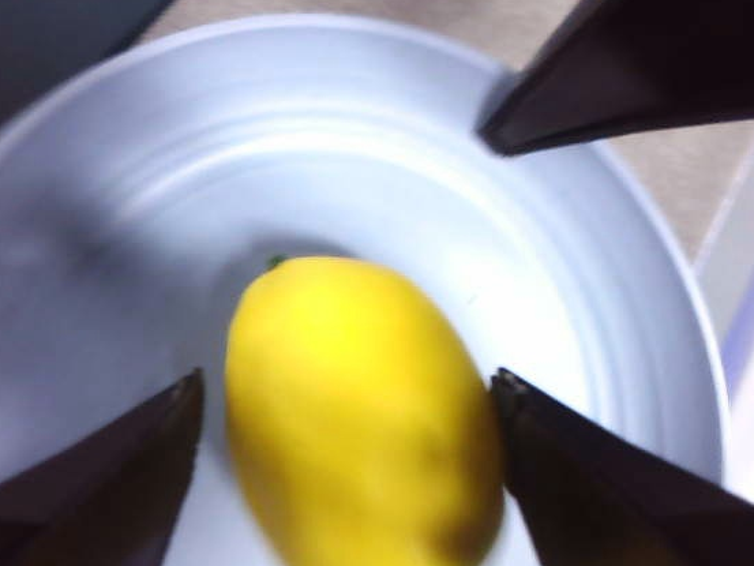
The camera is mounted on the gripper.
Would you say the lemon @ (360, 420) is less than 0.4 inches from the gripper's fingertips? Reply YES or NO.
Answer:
NO
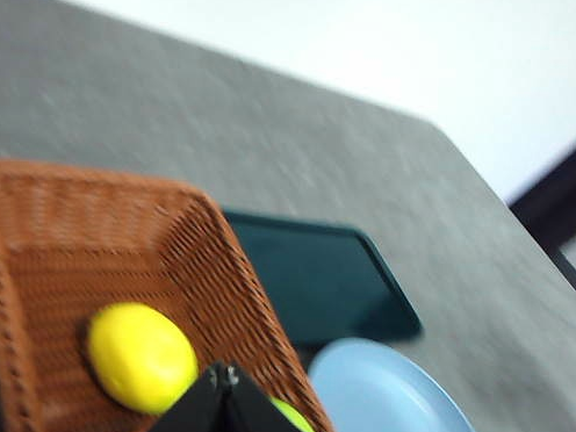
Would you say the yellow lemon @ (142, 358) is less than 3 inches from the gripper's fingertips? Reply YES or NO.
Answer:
NO
